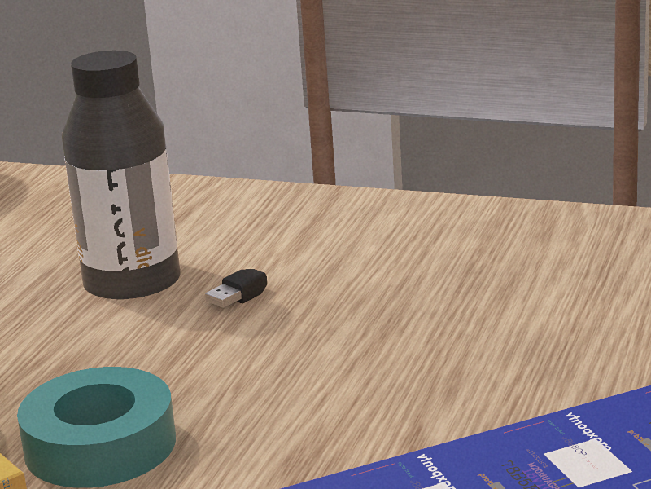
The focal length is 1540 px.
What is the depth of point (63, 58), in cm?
418.1
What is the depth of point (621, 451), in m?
0.567
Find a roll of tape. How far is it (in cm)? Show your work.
Position in the image: (100, 444)
Opposite edges: (21, 440), (172, 414)
Size in pixels = √((172 - 21)² + (440 - 414)²) = 153 px
Real size ≈ 5.9 cm
Depth = focal length · real size / size in pixels = 1540 · 5.9 / 153 = 59.4 cm
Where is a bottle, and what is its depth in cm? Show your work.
Position in the image: (119, 181)
Opposite edges: (102, 51), (134, 297)
Size in pixels = √((134 - 102)² + (297 - 51)²) = 248 px
Real size ≈ 11.6 cm
Depth = focal length · real size / size in pixels = 1540 · 11.6 / 248 = 72.0 cm
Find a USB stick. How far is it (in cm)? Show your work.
Position in the image: (238, 288)
Opposite edges: (209, 302), (265, 274)
Size in pixels = √((265 - 209)² + (302 - 274)²) = 63 px
Real size ≈ 3.1 cm
Depth = focal length · real size / size in pixels = 1540 · 3.1 / 63 = 75.8 cm
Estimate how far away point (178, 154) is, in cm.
316.7
